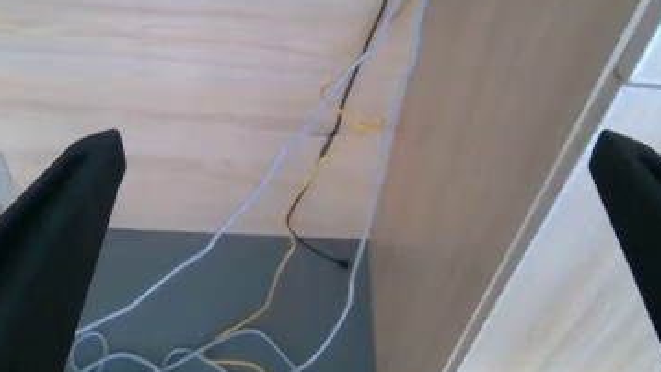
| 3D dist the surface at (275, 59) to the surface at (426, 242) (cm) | 38.1 |
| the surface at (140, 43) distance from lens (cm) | 94.8 |
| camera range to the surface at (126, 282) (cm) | 119.0 |
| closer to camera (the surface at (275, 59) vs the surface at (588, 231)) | surface at (588, 231) |
